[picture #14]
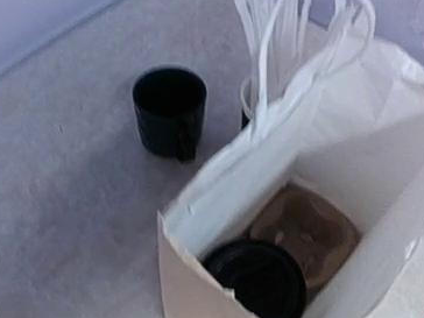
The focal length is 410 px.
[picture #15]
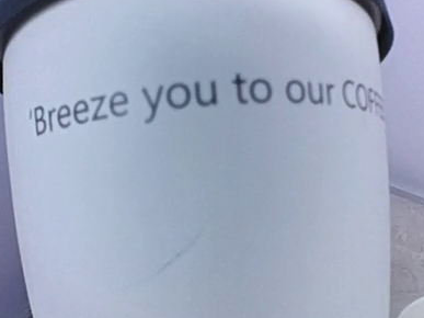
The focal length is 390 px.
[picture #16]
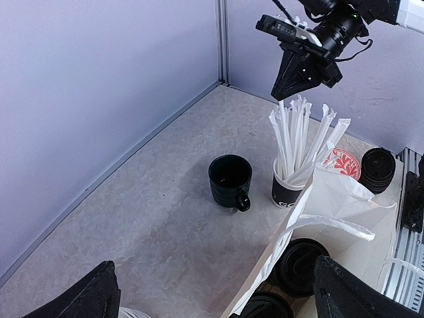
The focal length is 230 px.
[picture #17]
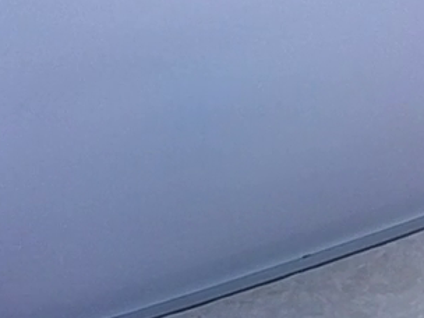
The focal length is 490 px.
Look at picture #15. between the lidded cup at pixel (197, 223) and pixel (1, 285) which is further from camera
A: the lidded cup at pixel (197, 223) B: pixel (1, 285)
B
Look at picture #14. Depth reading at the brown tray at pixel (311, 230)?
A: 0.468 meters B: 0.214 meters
A
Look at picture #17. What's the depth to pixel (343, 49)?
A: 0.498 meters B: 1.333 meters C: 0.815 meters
A
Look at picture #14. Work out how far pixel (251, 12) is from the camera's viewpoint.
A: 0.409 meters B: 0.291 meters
A
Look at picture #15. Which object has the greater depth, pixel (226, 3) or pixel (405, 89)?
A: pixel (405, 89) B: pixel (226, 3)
A
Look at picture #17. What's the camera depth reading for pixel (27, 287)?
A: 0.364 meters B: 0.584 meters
B
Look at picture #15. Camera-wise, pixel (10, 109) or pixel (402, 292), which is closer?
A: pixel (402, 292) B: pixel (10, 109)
B
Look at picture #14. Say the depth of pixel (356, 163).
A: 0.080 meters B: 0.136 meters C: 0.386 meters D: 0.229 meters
C
